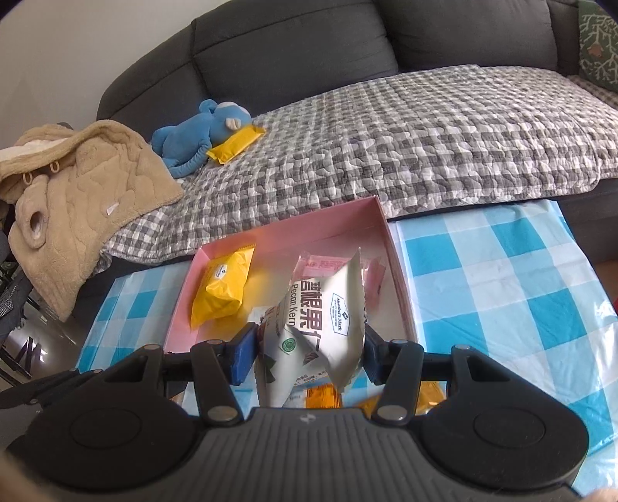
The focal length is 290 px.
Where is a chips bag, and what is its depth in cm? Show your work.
Position in the image: (219, 292)
Opposite edges: (200, 282), (243, 291)
Span in pixels = sqrt((243 - 200)**2 + (291 - 282)**2) = 44 px
Actual span ~ 5.2 cm
Depth = focal length * actual span / span in pixels = 290 * 5.2 / 44 = 34.3 cm
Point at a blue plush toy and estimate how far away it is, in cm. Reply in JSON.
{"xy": [183, 145], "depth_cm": 64.4}
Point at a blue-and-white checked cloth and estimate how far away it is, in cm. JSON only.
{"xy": [503, 281], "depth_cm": 24.0}
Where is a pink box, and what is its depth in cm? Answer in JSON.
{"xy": [335, 231], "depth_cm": 36.2}
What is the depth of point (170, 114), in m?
0.79
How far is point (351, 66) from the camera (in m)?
0.65
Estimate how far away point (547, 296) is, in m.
0.21
